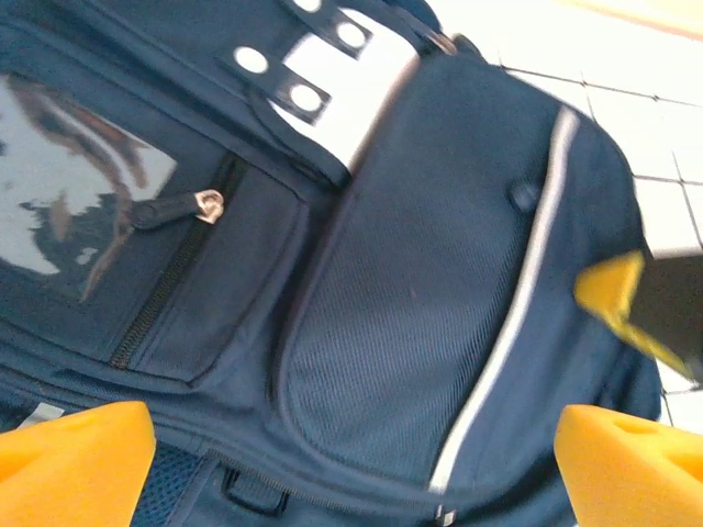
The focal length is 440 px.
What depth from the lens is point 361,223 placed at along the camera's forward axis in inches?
8.87

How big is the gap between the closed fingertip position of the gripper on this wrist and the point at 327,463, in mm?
117

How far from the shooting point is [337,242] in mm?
219

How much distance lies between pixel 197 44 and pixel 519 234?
0.676ft

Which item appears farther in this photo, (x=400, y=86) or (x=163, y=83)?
(x=400, y=86)

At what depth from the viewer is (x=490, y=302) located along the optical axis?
9.30 inches

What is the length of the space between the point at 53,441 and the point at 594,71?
0.53m

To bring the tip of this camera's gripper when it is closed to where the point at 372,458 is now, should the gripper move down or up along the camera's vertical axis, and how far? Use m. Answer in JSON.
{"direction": "down", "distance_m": 0.055}

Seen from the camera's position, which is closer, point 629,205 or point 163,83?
point 163,83

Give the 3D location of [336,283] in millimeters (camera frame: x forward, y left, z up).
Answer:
(212, 6, -9)

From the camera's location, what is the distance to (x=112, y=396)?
18.4 centimetres

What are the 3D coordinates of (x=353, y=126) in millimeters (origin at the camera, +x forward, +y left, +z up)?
(246, -2, 79)

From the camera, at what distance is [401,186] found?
23.8cm

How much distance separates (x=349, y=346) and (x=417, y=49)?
0.20m

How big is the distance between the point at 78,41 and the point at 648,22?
1.925 feet

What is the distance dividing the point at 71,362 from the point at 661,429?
20.0 centimetres

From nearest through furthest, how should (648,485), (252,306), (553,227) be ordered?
1. (648,485)
2. (252,306)
3. (553,227)

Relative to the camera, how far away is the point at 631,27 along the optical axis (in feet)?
1.60

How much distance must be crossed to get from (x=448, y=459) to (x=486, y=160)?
0.17 m

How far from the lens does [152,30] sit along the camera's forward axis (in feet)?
0.71

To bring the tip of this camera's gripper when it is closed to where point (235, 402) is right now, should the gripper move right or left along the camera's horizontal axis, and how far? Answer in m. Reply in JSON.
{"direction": "left", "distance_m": 0.053}

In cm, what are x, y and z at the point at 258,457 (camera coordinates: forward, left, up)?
(19.7, 4.1, -8.7)

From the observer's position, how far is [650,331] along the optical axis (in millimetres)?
204

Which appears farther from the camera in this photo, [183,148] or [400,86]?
[400,86]

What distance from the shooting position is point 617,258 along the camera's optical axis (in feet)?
0.92

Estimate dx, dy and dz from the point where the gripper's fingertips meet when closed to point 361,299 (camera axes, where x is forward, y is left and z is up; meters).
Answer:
(0.118, -0.005, 0.018)

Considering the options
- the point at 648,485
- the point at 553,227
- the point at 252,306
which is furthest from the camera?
the point at 553,227
